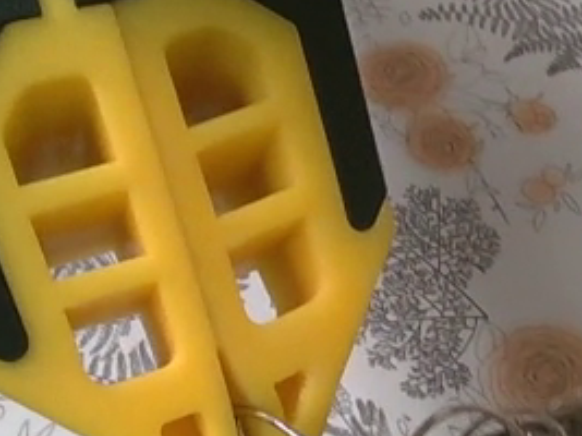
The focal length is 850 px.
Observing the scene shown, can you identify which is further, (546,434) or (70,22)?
(546,434)

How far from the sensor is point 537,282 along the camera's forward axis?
29.6 centimetres

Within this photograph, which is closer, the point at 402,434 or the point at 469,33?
the point at 402,434

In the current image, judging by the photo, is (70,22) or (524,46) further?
(524,46)

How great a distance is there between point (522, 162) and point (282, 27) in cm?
24.8

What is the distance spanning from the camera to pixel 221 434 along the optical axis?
102 mm

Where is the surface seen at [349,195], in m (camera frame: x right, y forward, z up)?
(0.007, 0.106, 0.003)

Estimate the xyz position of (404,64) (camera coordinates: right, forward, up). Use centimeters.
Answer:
(4.9, 36.6, 6.6)

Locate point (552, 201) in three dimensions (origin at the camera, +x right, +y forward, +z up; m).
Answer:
(0.098, 0.317, 0.006)

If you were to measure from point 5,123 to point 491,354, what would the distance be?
0.22 meters

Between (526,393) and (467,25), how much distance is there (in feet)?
0.58

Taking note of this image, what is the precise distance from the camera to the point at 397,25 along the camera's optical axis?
381 mm

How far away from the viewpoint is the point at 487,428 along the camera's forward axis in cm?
26.5

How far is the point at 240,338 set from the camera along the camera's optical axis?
4.06 inches

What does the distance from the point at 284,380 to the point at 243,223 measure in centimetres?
2.2

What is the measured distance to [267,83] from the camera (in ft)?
0.33

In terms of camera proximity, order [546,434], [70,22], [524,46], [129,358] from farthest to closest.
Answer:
1. [524,46]
2. [129,358]
3. [546,434]
4. [70,22]

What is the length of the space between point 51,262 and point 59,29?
2.9cm

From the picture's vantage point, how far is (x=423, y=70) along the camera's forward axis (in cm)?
36.2

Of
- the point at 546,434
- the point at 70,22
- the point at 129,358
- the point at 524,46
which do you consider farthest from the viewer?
the point at 524,46

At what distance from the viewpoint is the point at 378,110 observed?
1.150ft

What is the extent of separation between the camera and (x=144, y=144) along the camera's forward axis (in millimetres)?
93

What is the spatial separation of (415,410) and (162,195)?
0.641 feet
